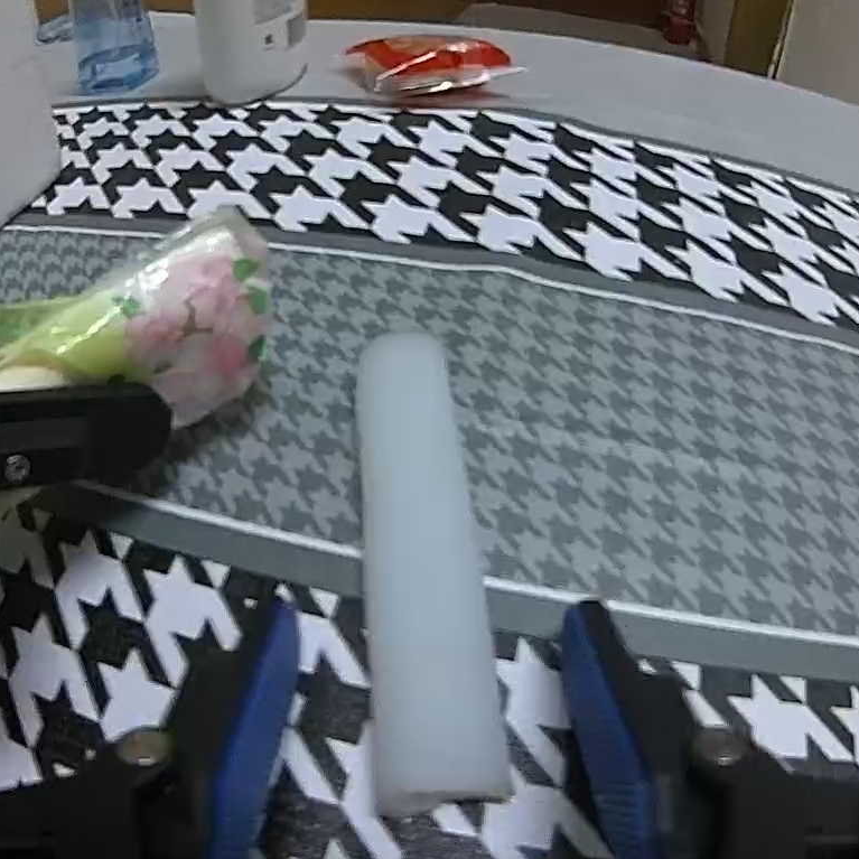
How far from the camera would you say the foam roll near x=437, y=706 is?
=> 10.8 cm from the camera.
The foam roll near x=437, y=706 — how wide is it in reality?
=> Probably around 2.2 cm.
